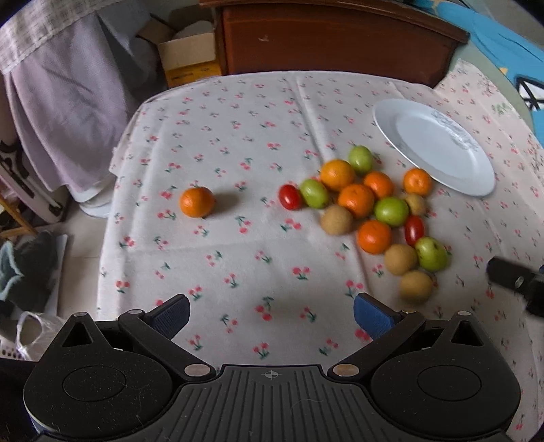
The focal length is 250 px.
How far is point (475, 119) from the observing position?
32.1 cm

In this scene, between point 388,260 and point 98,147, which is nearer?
point 388,260

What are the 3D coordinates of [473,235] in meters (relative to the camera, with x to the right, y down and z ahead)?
(0.225, 0.001, 0.219)

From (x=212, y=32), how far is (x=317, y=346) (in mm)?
566

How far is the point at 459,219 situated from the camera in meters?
0.230

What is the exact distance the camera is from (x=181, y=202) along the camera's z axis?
21.3 cm

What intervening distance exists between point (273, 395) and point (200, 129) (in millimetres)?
318

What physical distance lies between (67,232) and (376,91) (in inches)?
35.18

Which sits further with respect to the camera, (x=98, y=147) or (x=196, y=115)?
(x=98, y=147)

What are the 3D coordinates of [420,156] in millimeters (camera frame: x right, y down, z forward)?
(186, -99, 271)

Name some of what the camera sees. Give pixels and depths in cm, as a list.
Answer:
- cherry-print cloth (237, 143): 28.5 cm

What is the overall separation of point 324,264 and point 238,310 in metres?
0.080

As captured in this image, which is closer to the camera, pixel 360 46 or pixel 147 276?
pixel 147 276

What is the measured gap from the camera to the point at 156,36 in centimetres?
40.3

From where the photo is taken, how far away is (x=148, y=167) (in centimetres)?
26.4

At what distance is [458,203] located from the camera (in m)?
0.243

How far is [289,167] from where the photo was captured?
0.264 meters

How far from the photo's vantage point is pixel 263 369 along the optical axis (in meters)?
0.061
